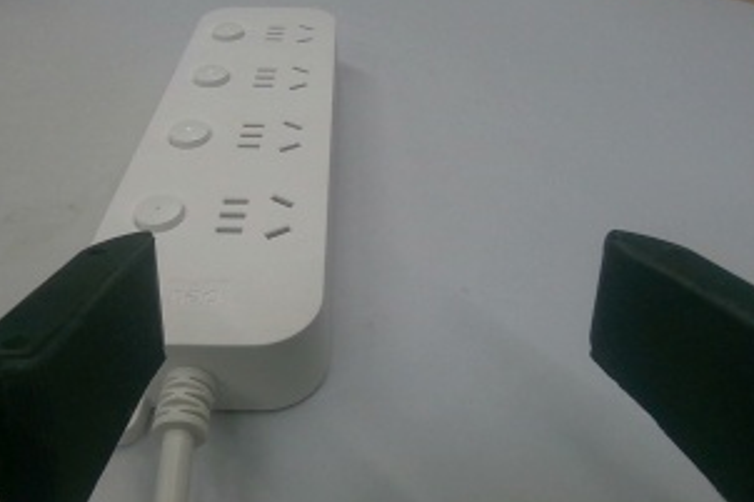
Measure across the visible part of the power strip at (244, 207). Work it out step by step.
Real span ≈ 6.6 cm
Edges: (111, 205), (326, 209)
Apparent span = √((326 - 111)² + (209 - 205)²) = 215 px
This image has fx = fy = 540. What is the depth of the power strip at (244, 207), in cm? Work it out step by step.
Depth = focal length · real span / apparent span = 540 · 6.6 / 215 = 16.6 cm
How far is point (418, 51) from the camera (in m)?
0.311
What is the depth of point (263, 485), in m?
0.138
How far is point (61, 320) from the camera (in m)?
0.069
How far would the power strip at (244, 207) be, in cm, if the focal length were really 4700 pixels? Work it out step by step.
Depth = focal length · real span / apparent span = 4700 · 6.6 / 215 = 144.3 cm
